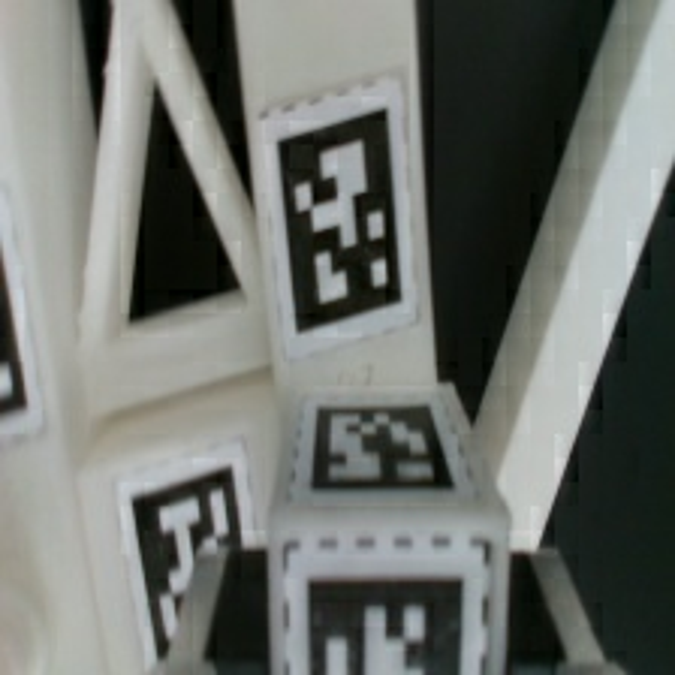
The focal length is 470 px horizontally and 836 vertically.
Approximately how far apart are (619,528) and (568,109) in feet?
0.333

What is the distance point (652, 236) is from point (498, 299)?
0.061 metres

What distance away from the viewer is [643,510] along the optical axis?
0.201m

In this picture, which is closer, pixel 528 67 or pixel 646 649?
pixel 528 67

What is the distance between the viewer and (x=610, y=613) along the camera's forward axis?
8.15 inches

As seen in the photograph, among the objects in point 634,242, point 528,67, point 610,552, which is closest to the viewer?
point 634,242

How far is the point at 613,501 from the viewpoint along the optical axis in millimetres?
201

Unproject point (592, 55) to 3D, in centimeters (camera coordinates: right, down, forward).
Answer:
(9.3, -5.8, 17.8)

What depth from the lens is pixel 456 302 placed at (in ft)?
0.623

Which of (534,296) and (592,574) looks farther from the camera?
(592,574)

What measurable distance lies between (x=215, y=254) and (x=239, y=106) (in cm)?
3.3

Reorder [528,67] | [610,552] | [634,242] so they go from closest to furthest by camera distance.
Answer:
1. [634,242]
2. [528,67]
3. [610,552]

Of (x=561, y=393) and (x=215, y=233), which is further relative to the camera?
(x=215, y=233)

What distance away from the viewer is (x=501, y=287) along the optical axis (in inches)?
7.45

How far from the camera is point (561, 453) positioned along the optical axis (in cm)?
16.8

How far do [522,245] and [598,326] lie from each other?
1.38 inches

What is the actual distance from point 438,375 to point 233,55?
0.106 metres

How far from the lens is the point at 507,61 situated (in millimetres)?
179

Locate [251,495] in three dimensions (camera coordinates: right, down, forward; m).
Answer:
(-0.019, 0.019, 0.100)

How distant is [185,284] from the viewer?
0.189 metres

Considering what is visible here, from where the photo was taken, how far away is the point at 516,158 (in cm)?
18.3

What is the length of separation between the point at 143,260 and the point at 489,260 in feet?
0.447

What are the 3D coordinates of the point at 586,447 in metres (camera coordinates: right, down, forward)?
(0.101, 0.027, 0.198)
